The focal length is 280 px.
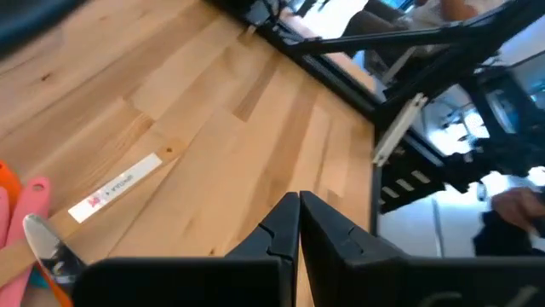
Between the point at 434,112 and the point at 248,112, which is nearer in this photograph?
the point at 248,112

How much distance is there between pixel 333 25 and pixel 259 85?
95.02 inches

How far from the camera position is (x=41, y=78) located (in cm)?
26.1

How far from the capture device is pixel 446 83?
18.99 inches

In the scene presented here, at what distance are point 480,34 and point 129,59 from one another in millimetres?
502

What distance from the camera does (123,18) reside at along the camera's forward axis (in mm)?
354

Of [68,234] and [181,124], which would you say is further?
[181,124]

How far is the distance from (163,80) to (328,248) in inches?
13.02

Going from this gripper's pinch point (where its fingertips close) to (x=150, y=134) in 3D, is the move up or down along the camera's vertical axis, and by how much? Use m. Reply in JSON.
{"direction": "up", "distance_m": 0.042}

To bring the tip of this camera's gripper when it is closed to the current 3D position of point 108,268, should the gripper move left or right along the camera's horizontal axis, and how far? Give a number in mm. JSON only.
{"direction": "left", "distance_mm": 31}

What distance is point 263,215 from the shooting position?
0.32 metres

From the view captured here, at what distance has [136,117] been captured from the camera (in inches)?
11.63

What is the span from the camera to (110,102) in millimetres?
287

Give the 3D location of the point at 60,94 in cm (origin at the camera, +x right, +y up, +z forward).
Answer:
(-20.7, 6.0, 26.4)

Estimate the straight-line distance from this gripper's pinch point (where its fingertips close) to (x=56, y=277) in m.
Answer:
0.17

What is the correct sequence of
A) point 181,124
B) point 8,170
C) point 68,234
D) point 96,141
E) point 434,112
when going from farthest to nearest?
point 434,112 > point 181,124 > point 96,141 > point 8,170 > point 68,234

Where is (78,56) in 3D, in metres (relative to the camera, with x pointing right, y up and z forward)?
(-0.211, 0.107, 0.293)

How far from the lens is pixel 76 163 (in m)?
0.24

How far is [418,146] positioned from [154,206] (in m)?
0.55

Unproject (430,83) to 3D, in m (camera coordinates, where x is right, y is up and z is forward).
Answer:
(0.280, 0.129, 0.490)

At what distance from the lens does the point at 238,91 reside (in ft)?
1.32

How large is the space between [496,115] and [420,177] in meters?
0.21

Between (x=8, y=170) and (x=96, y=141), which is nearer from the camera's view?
(x=8, y=170)

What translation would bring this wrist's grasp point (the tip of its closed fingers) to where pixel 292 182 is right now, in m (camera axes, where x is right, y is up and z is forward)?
(0.014, -0.017, 0.260)

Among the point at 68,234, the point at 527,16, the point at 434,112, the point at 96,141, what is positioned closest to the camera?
the point at 68,234

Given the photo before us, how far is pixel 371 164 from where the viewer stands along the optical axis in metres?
0.50

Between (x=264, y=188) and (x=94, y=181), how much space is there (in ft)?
0.58
